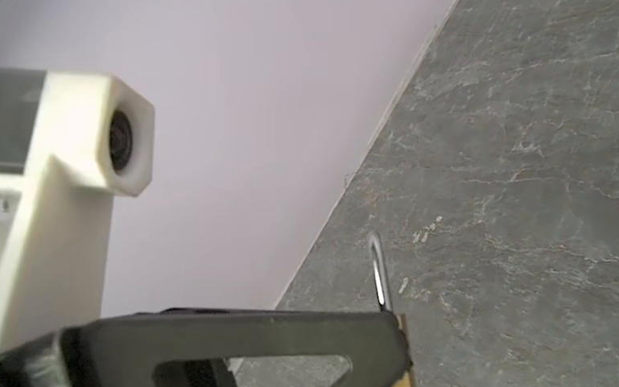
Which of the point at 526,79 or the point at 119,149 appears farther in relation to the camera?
the point at 526,79

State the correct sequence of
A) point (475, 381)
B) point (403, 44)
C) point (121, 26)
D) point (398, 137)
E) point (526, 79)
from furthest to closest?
point (403, 44), point (398, 137), point (121, 26), point (526, 79), point (475, 381)

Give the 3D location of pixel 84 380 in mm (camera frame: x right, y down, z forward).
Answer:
(-54, 43, 135)

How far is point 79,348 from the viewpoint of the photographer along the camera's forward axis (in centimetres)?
13.7

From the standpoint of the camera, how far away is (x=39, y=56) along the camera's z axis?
0.534 m

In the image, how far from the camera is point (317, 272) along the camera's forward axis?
24.21 inches

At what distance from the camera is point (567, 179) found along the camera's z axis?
0.428m

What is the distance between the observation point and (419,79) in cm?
65.4

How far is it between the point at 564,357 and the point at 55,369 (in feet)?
1.103

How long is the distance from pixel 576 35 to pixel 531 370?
303 mm

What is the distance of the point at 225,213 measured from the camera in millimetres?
636

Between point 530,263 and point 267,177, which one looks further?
point 267,177

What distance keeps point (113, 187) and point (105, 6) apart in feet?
1.415

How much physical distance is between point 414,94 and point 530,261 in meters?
0.284

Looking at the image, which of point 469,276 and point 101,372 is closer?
point 101,372

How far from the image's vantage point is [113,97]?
0.560ft

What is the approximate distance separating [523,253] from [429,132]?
0.658ft

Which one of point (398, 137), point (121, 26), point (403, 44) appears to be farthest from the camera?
point (403, 44)

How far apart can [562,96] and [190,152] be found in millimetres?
380

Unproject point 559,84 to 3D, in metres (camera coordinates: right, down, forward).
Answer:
(0.231, -0.093, 0.485)

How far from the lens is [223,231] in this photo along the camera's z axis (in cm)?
63.8

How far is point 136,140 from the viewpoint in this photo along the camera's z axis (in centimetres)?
18.9

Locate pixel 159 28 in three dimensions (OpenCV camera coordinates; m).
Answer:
(-0.146, -0.152, 0.575)
